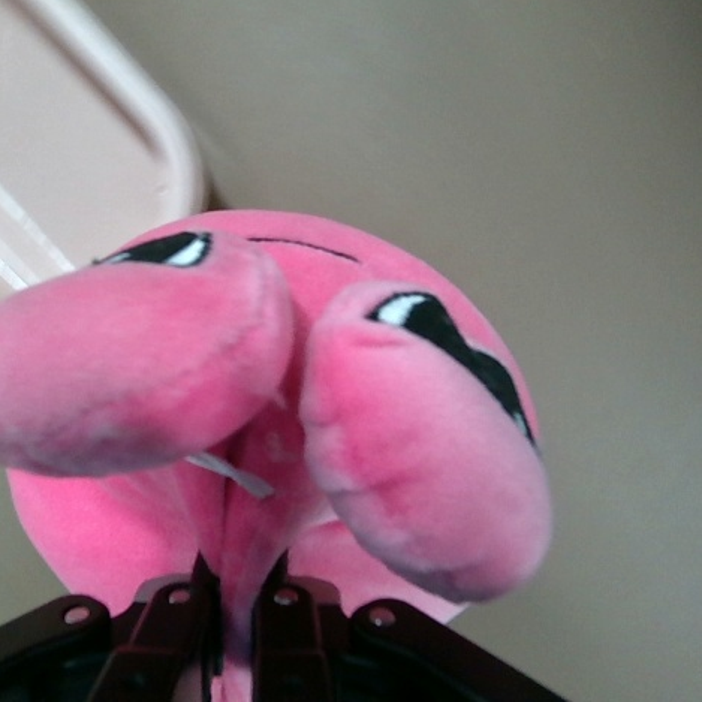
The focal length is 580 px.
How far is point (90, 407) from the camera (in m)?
0.09
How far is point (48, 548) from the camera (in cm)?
14.5
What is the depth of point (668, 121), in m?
0.40
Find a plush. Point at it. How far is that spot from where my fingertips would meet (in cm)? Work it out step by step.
Where the fingertips would meet: pixel (251, 556), depth ≈ 16.4 cm
Plush: pixel (253, 386), depth ≈ 10.3 cm
Ahead = object depth - fingertip depth = 10.3 - 16.4 = -6.1 cm
Right of the fingertips ≈ 0.4 cm
Down from the fingertips ≈ -5.2 cm
Total distance = √(ahead² + right² + down²) = √((-6.1)² + 0.4² + (-5.2)²) = 8.0 cm
